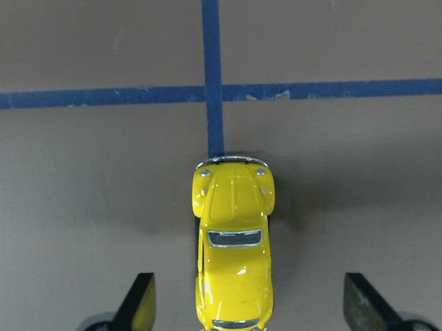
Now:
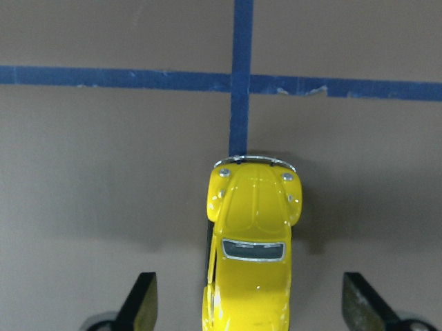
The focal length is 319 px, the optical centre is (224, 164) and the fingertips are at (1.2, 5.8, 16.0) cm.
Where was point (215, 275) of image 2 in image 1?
[204, 263]
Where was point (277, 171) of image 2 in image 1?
[252, 168]
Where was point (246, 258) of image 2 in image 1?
[229, 245]
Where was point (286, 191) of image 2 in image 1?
[260, 185]
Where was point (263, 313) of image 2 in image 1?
[247, 292]
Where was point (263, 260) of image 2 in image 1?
[244, 245]
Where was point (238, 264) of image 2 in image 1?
[223, 251]
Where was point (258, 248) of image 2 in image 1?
[239, 236]
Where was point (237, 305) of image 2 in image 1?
[224, 287]
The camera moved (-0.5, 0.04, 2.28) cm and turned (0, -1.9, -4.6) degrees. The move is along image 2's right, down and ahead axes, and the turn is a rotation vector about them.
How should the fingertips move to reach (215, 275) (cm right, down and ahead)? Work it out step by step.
Same point in image 1: (204, 263)
Lens distortion: small
Corrected for the turn = (204, 263) rotated by (0, 1.9, 4.6) degrees = (207, 261)
Disparity in y = 261 − 275 = -14 px
Pixels from centre = 261 − 164 = 97 px
Depth = (focal length × move down − pixels from centre × move ahead) / disparity = (319 × 0.04 − 97 × 2.28) / (-14) = (12.76 − 221.16) / (-14) = -208.4 / (-14) = 14.9 cm
Right of the camera = (x − centre x) × depth / focal length = (215 − 224) × 14.9 / 319 = -0.4 cm
Down from the camera = (y − centre y) × depth / focal length = (275 − 164) × 14.9 / 319 = 5.2 cm
From the fingertips = (right, down, depth) − fingertips = (-0.4, 5.2, 14.9) − (1.2, 5.8, 16.0) = (-1.6, -0.6, -1.1) cm
If I closed now, would that point be between the fingertips? yes
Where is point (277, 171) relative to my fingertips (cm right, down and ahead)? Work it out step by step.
Same point in image 1: (252, 168)
Lens distortion: small
Corrected for the turn = (252, 168) rotated by (0, 1.9, 4.6) degrees = (262, 171)
Disparity in x = 262 − 277 = -15 px
Pixels from centre = 262 − 224 = 38 px
Depth = (focal length × move right − pixels from centre × move ahead) / disparity = (319 × (-0.5) − 38 × 2.28) / (-15) = (-159.5 − 86.64) / (-15) = -246.14 / (-15) = 16.4 cm
Right of the camera = (x − centre x) × depth / focal length = (277 − 224) × 16.4 / 319 = 2.7 cm
Down from the camera = (y − centre y) × depth / focal length = (171 − 164) × 16.4 / 319 = 0.4 cm
From the fingertips = (right, down, depth) − fingertips = (2.7, 0.4, 16.4) − (1.2, 5.8, 16.0) = (1.5, -5.4, 0.4) cm
If I closed now, would that point be between the fingertips? no
